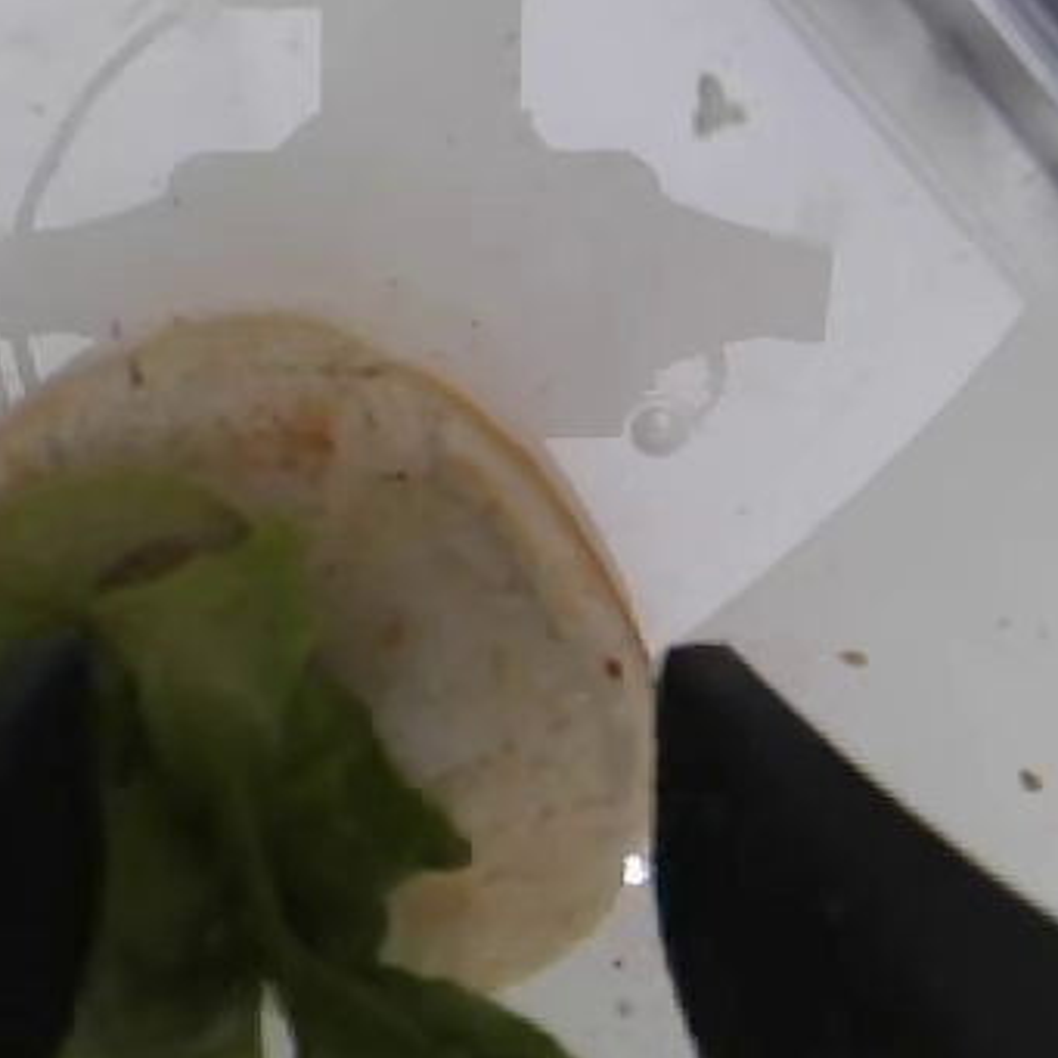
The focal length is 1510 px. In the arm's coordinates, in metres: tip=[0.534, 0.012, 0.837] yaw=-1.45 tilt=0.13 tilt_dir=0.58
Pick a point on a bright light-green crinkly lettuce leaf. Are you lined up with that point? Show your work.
Bright light-green crinkly lettuce leaf: pixel (243, 895)
Where the gripper would land: (399, 543)
Offset right in the image ≈ -0.012 m
Offset up in the image ≈ -0.014 m
Image right, in the arm's axes = (cos(yaw), sin(yaw)) = (cos(-1.45), sin(-1.45)) = (0.121, -0.993)
Image up, in the arm's axes = (-sin(yaw), cos(yaw)) = (0.993, 0.121)
Move = offset right × image right + offset up × image up = -0.012 × (0.121, -0.993) + (-0.014) × (0.993, 0.121) = (-0.015, 0.010) m
New position = tip + move = (0.534, 0.012) + (-0.015, 0.010) = (0.519, 0.022) m
Length of the move = √((-0.015)² + 0.010²) = 0.018 m
Lined up (within 0.02 m)? 0.018 < 0.02, so yes
